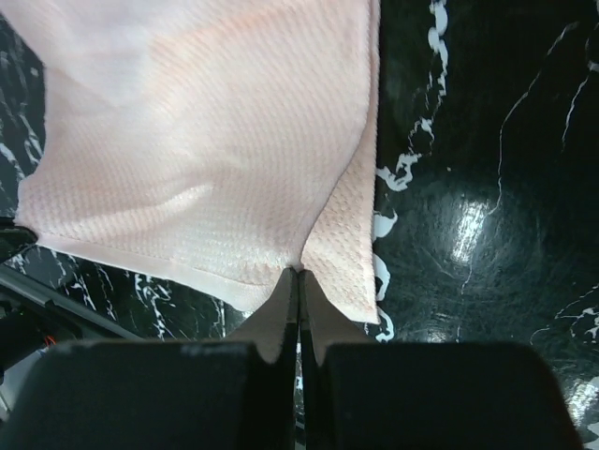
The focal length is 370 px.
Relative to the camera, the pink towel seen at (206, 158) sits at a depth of 230 mm.
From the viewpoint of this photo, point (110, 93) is 252 mm away.
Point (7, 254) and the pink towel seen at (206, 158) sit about 147 mm from each other.
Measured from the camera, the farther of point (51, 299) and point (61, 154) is point (51, 299).
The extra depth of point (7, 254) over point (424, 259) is 34 mm.
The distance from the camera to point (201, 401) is 31 mm.
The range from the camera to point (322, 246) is 222 mm.
